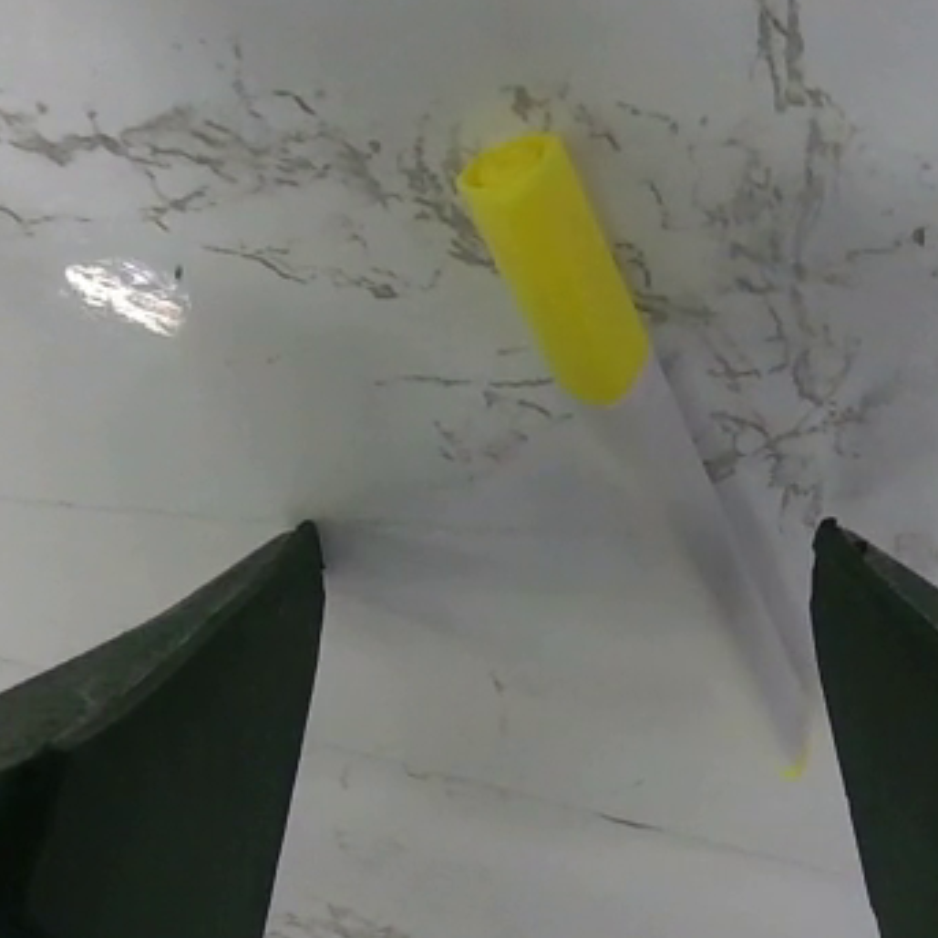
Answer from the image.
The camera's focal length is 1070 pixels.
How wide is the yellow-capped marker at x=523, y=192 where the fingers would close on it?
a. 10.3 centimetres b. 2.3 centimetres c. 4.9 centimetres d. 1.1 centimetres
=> d. 1.1 centimetres
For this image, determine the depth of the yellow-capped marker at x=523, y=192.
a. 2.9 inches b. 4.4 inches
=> b. 4.4 inches
